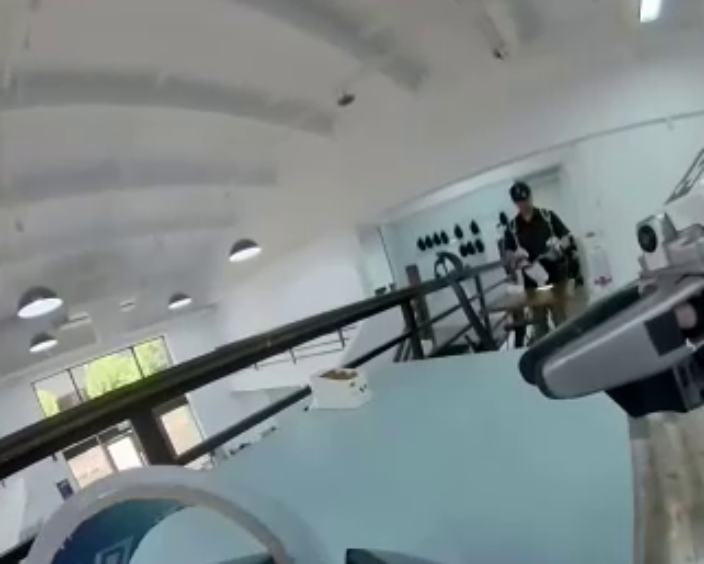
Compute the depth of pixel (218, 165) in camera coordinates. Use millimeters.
5206 mm from the camera.

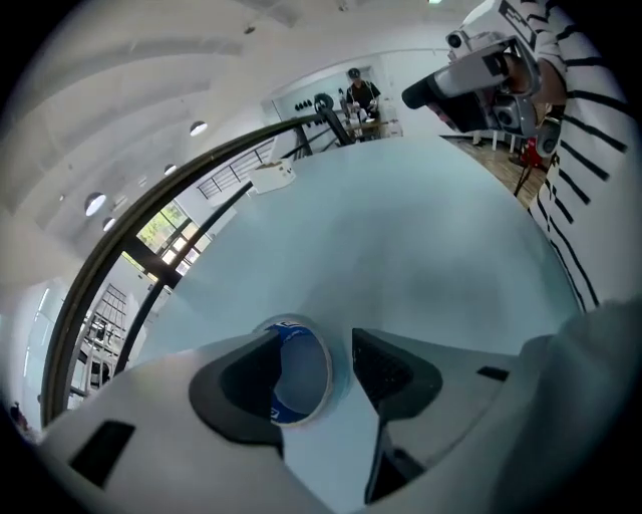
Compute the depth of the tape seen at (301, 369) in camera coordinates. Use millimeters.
134 mm from the camera.

